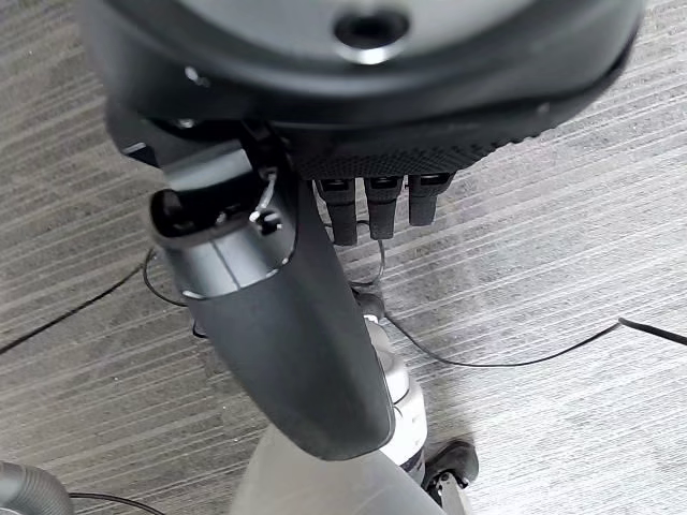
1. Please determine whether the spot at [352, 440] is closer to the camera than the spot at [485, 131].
no
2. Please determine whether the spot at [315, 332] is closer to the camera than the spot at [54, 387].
yes
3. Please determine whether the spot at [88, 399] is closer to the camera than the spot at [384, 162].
no
